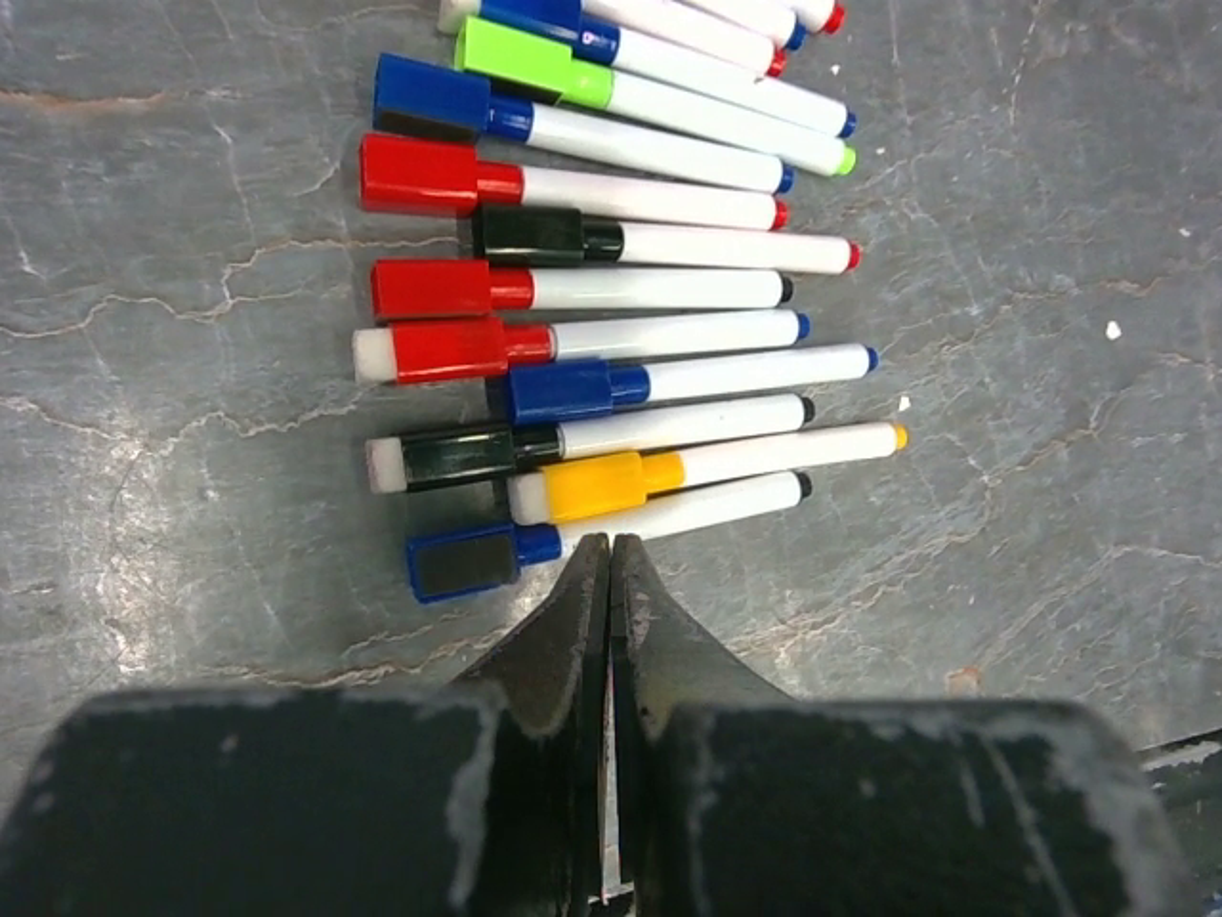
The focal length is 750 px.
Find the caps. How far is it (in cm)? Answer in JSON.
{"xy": [449, 287], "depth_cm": 15.5}
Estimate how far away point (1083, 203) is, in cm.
24.9
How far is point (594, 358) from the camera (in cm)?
17.3
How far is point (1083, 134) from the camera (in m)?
0.249
